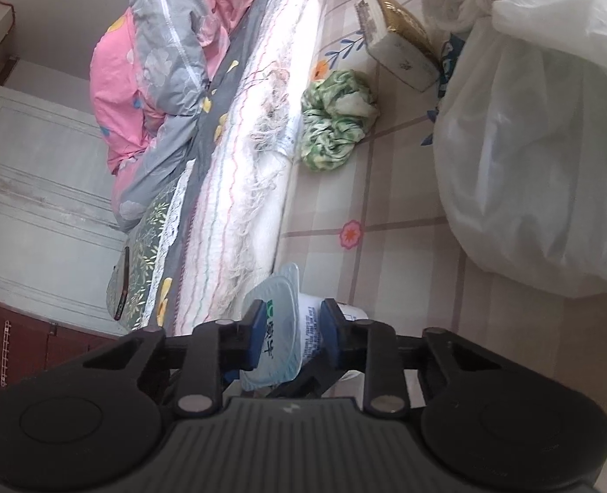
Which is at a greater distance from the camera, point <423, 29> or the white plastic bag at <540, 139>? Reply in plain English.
Of point <423, 29> and the white plastic bag at <540, 139>, the camera is farther from point <423, 29>.
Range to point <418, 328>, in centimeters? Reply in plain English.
As far as I can tell, point <418, 328> is 16.8 cm from the camera.
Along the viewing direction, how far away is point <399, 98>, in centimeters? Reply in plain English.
The range from the camera to point <399, 98> is 22.1 cm.
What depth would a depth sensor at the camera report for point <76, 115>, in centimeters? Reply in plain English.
Along the camera's viewing axis, point <76, 115> is 216.2 cm out.
